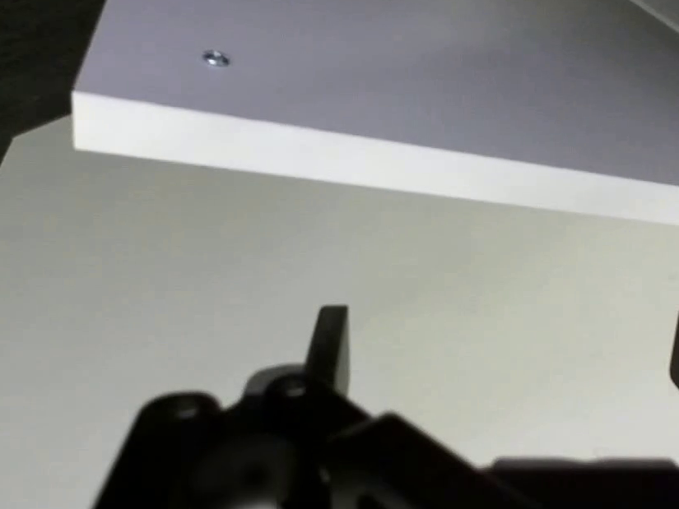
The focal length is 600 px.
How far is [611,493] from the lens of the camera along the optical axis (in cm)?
8.6

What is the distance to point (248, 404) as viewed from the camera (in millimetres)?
120

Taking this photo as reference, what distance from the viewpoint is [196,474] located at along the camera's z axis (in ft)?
0.313

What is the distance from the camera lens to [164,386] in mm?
488

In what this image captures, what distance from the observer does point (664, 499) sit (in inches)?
3.32

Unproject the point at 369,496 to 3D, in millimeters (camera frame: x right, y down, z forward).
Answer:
(4, 36, 88)

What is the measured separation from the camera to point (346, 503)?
0.314 ft

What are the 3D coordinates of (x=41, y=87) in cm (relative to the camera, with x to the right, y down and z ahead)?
(-48.0, -27.1, 103.3)

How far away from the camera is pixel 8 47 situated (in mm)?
987

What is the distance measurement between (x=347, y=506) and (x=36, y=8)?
41.62 inches

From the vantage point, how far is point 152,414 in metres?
0.109
